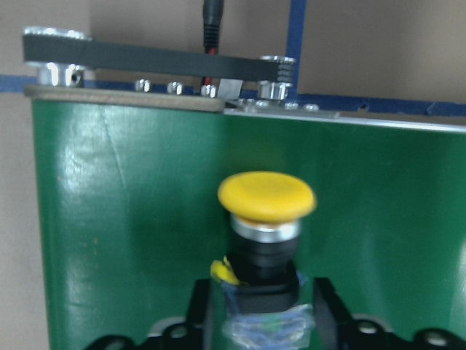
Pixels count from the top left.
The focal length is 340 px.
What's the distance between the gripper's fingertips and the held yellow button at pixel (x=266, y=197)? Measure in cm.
5.8 cm
